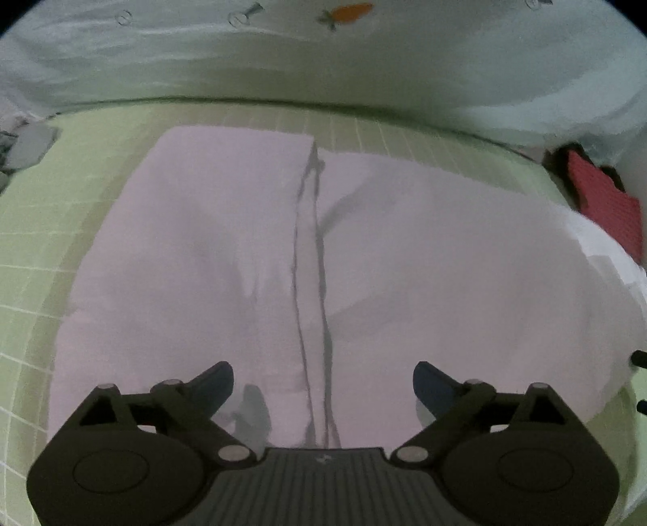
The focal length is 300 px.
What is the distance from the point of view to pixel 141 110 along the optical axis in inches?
15.11

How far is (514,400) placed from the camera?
7.9 centimetres

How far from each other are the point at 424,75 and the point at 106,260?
49.9cm

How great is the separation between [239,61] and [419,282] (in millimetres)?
402

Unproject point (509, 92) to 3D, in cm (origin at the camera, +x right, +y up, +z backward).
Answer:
(35.0, 36.1, -38.1)

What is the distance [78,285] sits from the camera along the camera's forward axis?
7.90 inches

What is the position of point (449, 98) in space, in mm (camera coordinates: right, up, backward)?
(228, 333, -414)

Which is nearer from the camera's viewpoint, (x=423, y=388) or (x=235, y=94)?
(x=423, y=388)

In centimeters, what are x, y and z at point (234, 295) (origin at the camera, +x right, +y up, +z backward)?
(-6.5, -0.6, -22.4)

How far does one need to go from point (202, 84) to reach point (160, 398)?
19.10 inches

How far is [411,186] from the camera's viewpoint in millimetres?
328

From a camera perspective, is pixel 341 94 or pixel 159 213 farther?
pixel 341 94

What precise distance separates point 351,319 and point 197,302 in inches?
4.67

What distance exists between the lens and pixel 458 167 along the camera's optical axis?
0.418 meters

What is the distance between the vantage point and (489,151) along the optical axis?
49.5cm

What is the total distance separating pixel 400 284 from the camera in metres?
0.252

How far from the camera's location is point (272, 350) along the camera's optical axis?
0.674 feet

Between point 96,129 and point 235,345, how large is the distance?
454 millimetres

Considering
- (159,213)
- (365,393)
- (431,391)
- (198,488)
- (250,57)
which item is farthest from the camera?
(250,57)

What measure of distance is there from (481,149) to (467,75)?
16.4 cm

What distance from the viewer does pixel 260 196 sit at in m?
0.282

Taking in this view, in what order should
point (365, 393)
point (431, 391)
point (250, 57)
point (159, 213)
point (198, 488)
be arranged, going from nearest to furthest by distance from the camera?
point (198, 488)
point (431, 391)
point (365, 393)
point (159, 213)
point (250, 57)

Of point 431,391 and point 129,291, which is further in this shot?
point 129,291
